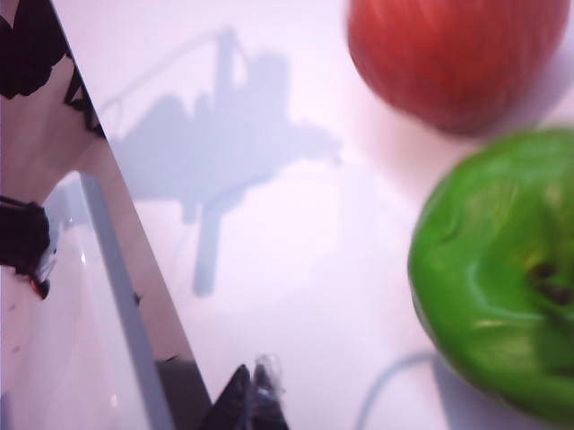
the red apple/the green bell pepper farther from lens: the red apple
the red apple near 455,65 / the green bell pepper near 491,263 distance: 2.4 inches
